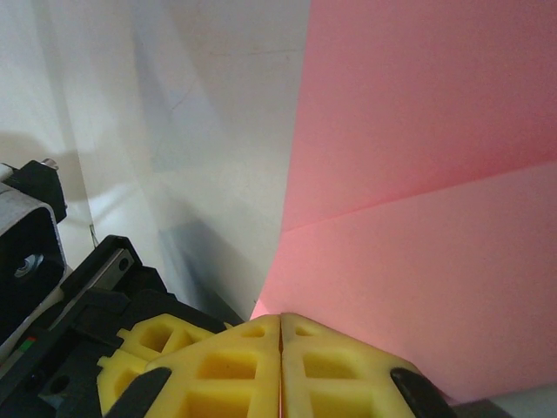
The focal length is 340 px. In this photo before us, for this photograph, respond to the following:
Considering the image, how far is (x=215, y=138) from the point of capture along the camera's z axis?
13.1cm

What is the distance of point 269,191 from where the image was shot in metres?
0.108

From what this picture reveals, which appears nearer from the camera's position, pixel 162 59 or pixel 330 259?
pixel 330 259

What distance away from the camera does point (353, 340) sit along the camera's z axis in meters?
0.076

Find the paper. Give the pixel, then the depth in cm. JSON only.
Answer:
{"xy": [419, 173], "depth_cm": 6.4}

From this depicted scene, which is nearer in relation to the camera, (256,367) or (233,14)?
(256,367)

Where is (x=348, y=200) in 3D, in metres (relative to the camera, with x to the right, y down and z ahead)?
(0.017, -0.002, 0.081)

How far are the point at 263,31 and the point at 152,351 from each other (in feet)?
0.367

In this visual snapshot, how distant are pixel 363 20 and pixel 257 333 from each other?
0.072 metres

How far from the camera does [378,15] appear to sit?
6.4cm

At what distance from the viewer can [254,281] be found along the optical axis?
13.0cm

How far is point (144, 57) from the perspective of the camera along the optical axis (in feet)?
0.582

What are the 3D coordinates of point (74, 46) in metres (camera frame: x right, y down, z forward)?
(-0.212, -0.170, 0.354)

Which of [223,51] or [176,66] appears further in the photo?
[176,66]

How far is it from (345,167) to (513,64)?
3.7cm

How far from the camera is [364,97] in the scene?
0.232ft

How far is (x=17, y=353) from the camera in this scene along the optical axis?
0.426 ft
